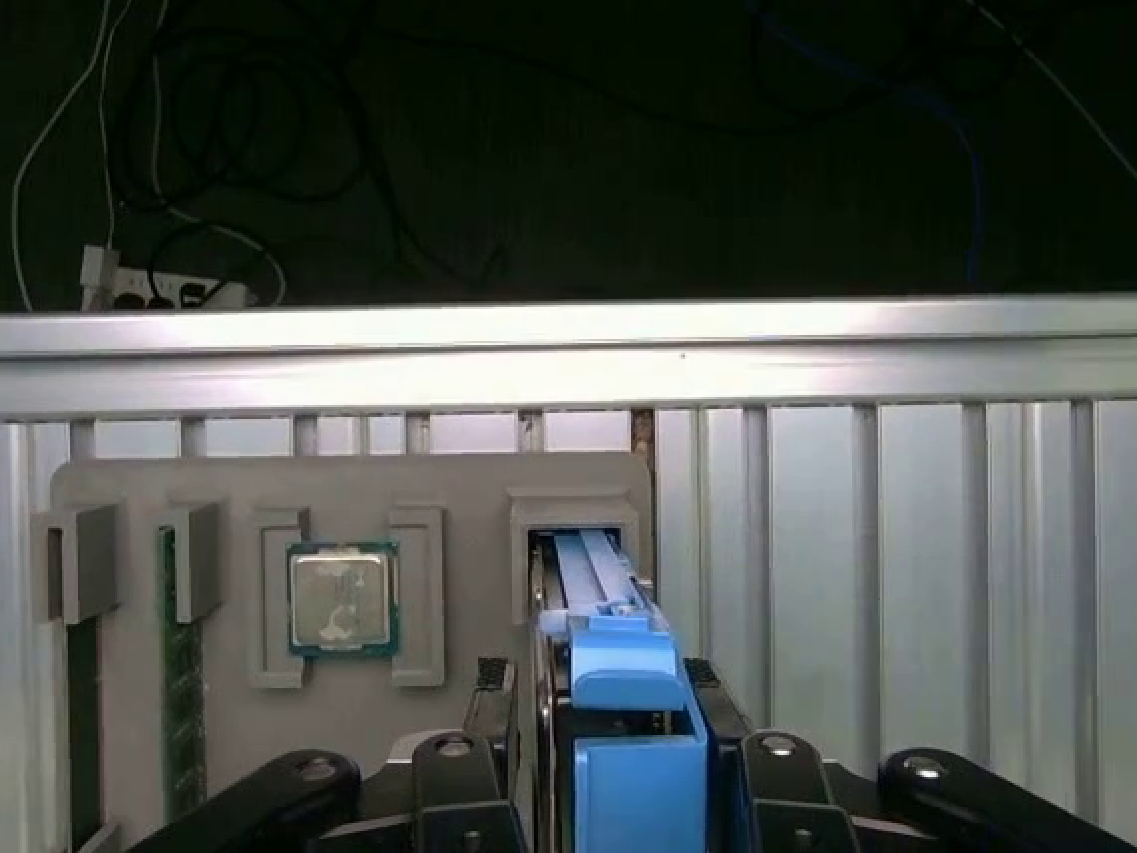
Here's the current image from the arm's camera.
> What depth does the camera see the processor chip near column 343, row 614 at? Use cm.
25.8
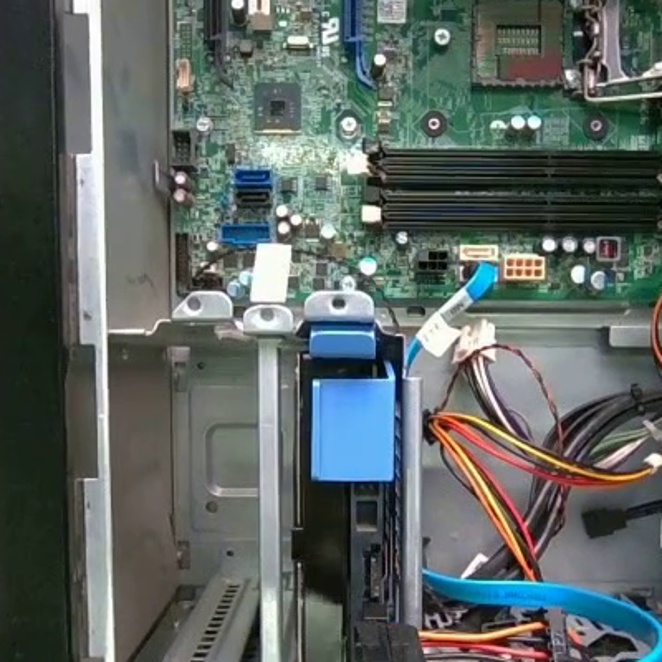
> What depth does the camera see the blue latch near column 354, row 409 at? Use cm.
16.6
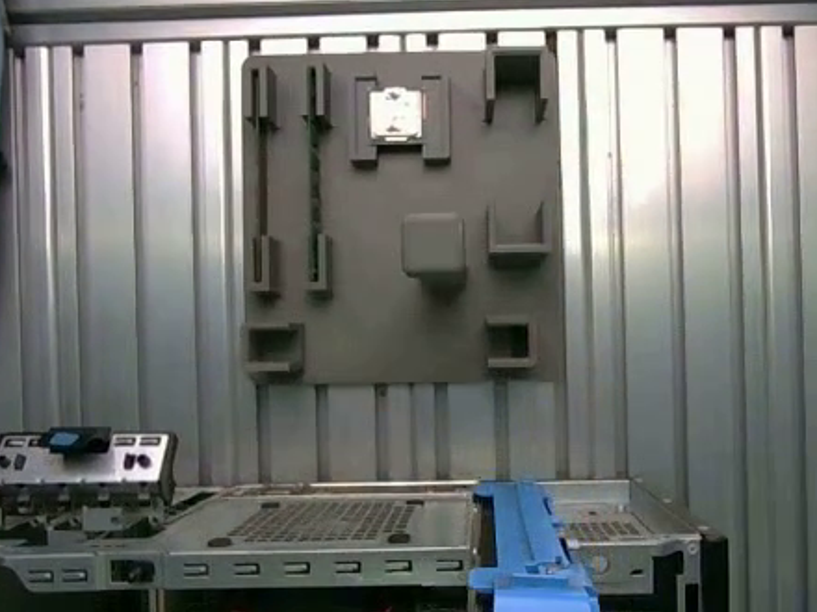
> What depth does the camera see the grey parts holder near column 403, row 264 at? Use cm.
34.4
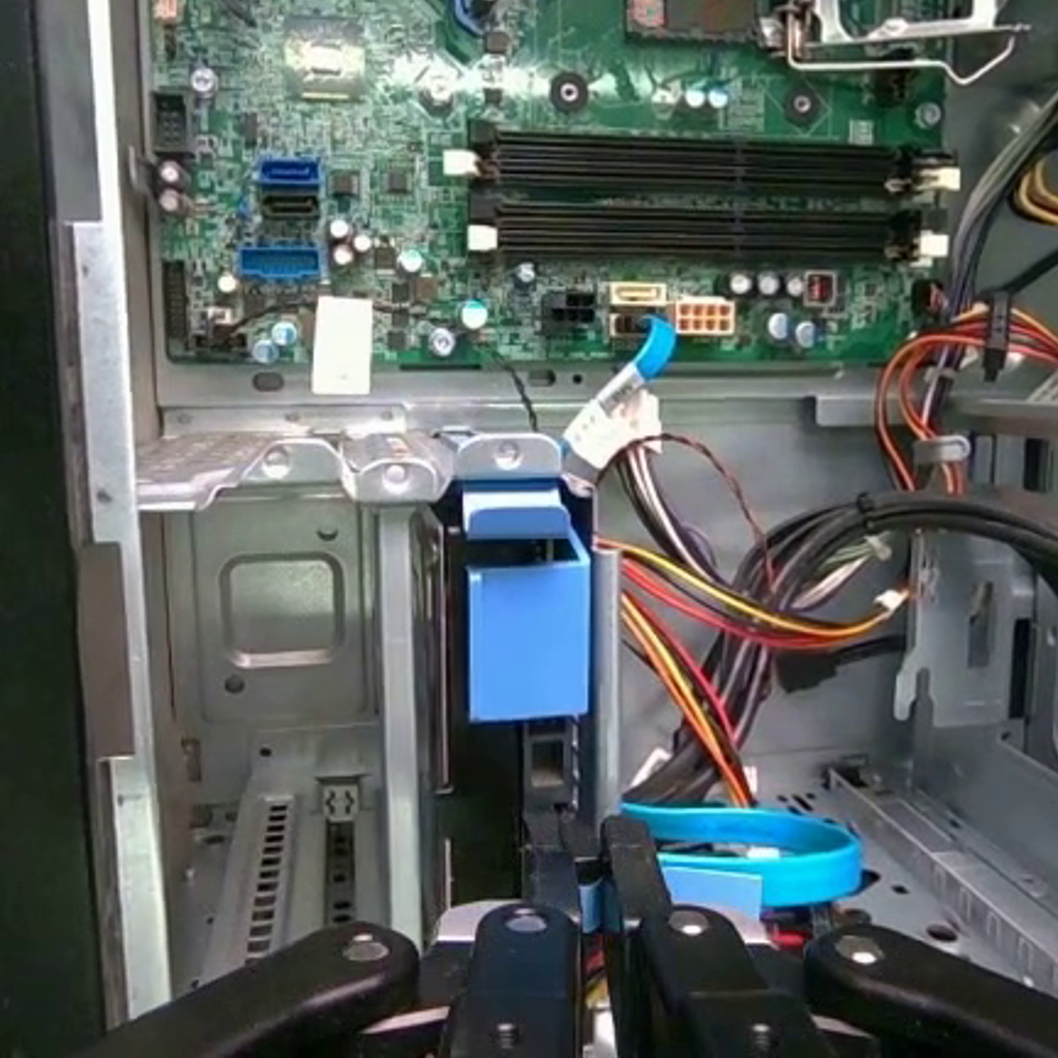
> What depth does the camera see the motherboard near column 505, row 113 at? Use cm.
28.6
